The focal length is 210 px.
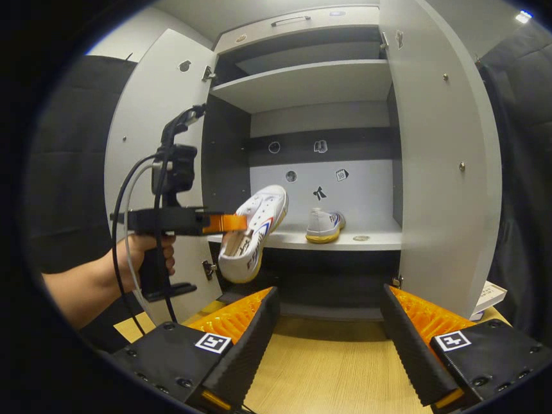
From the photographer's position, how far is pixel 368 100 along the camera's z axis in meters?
0.516

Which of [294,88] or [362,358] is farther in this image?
[294,88]

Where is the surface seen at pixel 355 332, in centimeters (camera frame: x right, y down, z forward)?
(19.7, 41.5, 45.2)

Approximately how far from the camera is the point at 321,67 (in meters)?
0.364

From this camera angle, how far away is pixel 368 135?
1.781 ft

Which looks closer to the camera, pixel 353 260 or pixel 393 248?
pixel 393 248

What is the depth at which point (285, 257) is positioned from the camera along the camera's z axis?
715mm

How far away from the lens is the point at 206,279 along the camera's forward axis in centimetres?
49.9

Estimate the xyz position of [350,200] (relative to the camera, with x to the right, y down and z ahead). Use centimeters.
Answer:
(22.7, -2.3, 60.1)

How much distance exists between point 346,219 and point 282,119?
438mm

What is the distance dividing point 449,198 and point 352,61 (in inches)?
16.28

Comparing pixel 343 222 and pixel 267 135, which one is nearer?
pixel 343 222

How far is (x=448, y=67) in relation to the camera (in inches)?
3.38

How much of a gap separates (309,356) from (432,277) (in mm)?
421

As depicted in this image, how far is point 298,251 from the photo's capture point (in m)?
0.691

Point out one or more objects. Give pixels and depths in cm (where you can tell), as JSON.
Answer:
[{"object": "small round disc", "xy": [361, 238], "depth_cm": 39.9}, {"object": "open shoe cabinet", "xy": [303, 33]}, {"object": "floor", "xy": [328, 373]}]

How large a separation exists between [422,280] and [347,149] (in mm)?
489

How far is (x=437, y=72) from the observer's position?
109 mm
